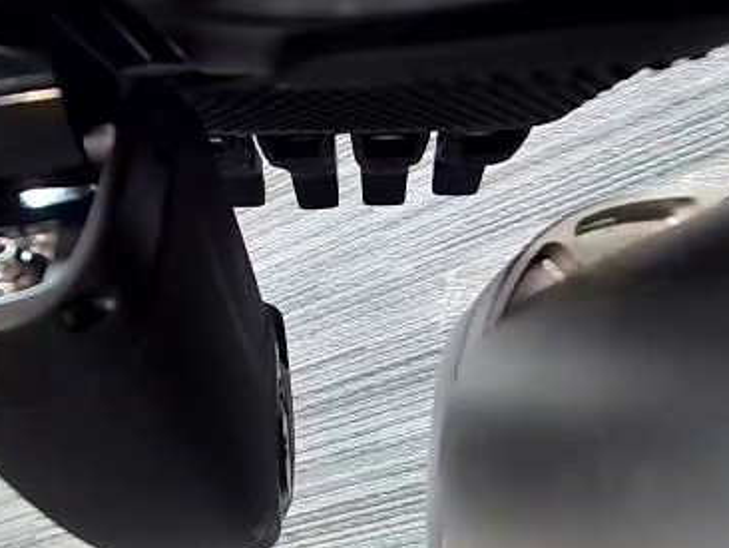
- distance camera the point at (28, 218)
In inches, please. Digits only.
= 2.0
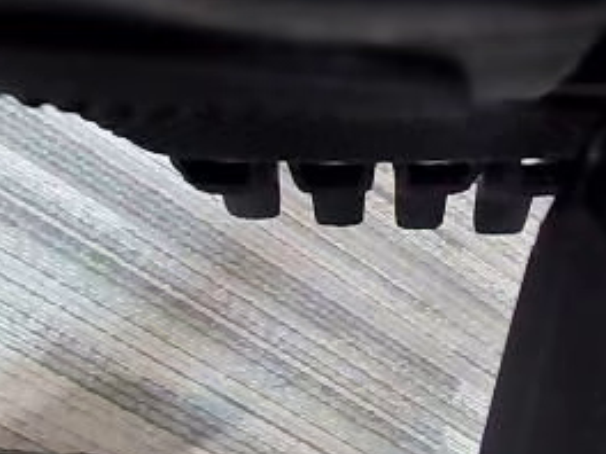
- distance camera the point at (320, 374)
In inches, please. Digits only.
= 20.7
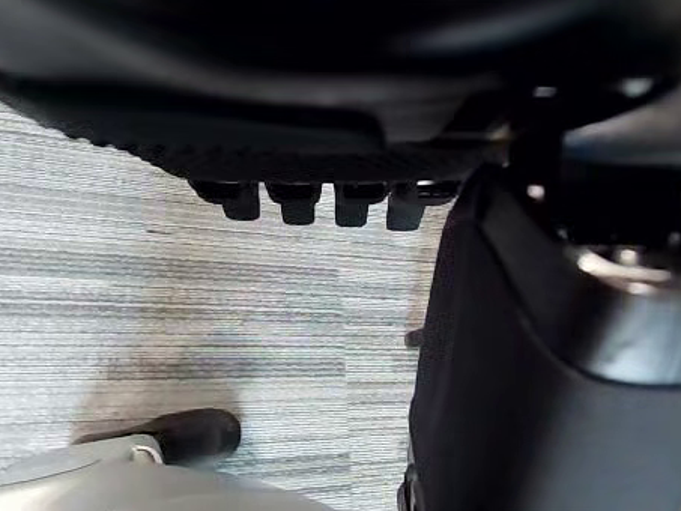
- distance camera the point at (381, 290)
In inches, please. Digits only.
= 25.5
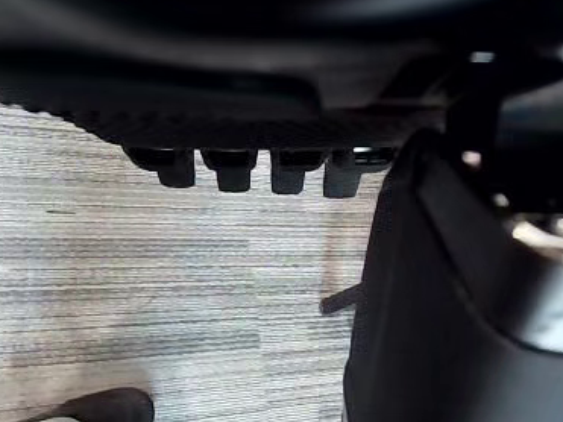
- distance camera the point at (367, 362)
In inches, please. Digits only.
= 2.6
